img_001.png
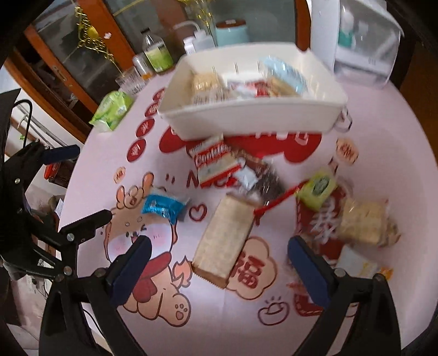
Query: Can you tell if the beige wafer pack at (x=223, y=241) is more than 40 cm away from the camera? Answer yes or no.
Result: No
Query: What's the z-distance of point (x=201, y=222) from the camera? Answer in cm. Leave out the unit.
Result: 25.2
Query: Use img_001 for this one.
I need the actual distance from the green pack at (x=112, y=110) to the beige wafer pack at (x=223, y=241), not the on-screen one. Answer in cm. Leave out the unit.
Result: 49.4
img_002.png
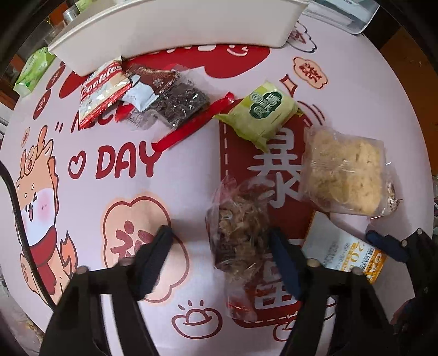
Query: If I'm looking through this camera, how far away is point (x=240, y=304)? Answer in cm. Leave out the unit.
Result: 11.5
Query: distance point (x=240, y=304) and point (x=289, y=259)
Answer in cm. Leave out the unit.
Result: 7.1
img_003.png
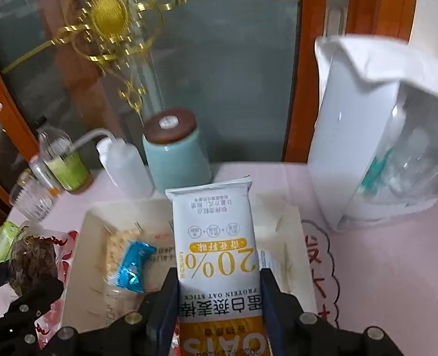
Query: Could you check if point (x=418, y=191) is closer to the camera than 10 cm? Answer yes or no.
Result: No
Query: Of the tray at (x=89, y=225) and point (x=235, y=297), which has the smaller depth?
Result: point (x=235, y=297)
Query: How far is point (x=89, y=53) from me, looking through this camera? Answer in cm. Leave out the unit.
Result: 32.9
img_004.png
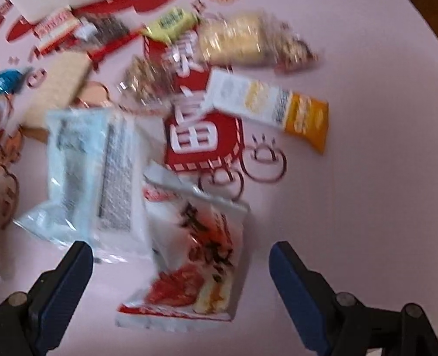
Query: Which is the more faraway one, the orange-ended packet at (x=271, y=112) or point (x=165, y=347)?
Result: orange-ended packet at (x=271, y=112)
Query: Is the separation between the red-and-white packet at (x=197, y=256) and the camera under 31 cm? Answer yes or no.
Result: Yes
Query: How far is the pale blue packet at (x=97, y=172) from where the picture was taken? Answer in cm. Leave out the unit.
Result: 20.1
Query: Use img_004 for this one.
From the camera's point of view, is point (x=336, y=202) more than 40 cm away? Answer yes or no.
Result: No
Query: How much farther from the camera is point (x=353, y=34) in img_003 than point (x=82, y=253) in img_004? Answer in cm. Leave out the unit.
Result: 17.5
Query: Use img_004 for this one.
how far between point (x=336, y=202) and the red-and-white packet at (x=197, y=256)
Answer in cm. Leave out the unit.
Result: 14.8
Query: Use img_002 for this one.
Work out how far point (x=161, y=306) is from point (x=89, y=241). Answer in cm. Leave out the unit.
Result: 9.0
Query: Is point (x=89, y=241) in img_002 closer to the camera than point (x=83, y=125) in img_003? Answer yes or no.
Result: Yes
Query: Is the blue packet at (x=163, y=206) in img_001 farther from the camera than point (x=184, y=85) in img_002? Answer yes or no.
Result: Yes
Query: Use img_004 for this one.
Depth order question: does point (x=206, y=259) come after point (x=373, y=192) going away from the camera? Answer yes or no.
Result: No
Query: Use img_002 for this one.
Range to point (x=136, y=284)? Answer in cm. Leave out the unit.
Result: 6.2
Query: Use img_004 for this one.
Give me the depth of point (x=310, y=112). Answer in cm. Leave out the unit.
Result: 23.6
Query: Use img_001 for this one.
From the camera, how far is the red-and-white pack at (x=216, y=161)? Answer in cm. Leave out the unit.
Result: 26.1
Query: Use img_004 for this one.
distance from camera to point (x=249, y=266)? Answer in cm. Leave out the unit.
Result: 21.3
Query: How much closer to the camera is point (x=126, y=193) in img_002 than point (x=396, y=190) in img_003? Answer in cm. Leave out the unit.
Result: 14.4
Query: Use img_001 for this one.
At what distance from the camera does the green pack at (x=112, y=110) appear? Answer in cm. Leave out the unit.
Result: 40.0
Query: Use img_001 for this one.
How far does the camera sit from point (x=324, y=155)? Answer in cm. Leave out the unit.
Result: 24.6
